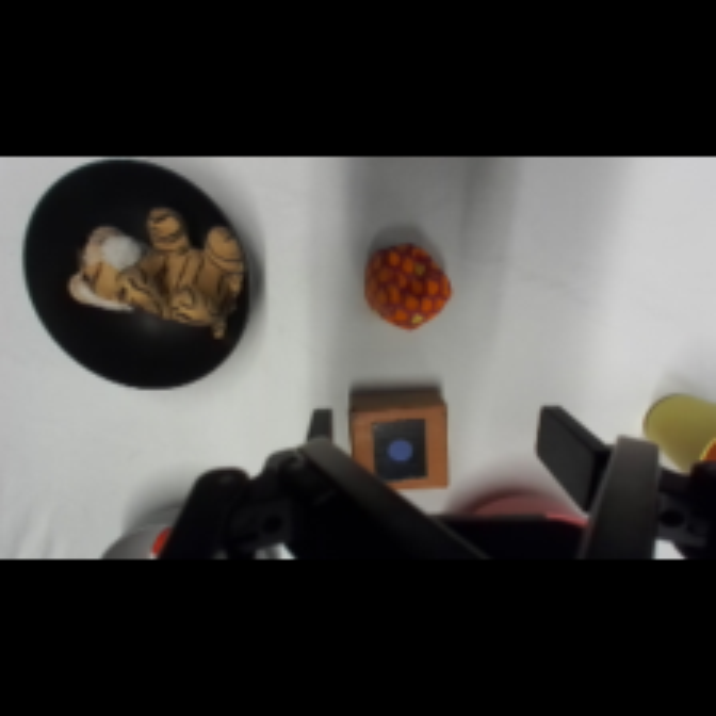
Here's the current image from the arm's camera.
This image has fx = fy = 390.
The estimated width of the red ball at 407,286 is 7 cm.
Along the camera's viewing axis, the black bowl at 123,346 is 35 cm out.
